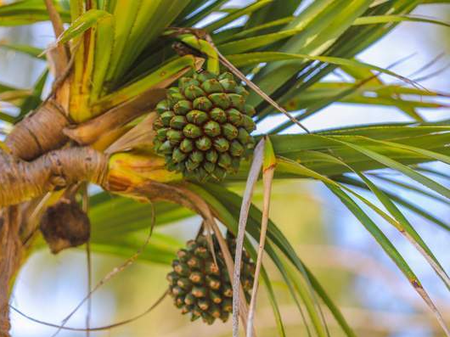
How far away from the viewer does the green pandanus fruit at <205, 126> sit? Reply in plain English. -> 1.49 m or so.
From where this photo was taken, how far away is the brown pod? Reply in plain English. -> About 1.75 m from the camera.
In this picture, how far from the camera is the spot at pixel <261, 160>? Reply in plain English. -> It's 1.48 m away.
